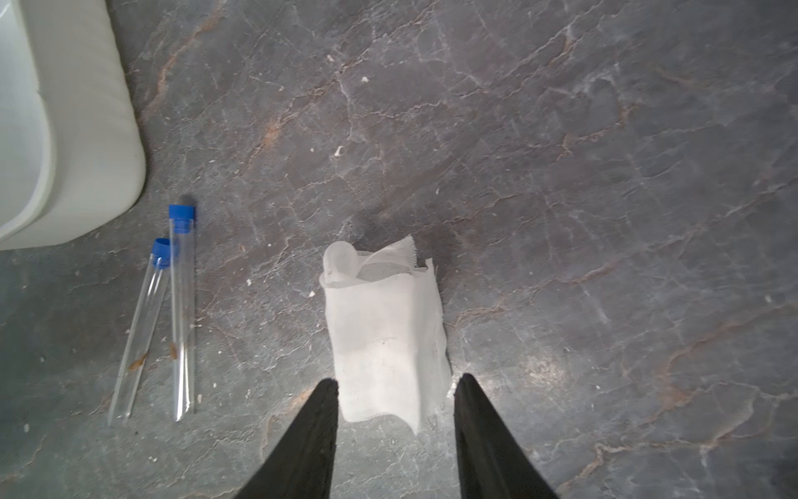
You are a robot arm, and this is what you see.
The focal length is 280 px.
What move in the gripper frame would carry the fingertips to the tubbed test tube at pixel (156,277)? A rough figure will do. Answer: Left 200 mm, down 42 mm, forward 132 mm.
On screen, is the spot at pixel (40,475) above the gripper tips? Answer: No.
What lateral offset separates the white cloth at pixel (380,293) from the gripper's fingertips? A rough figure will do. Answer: Left 7 mm.
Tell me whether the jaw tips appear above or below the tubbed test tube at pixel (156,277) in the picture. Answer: Below.
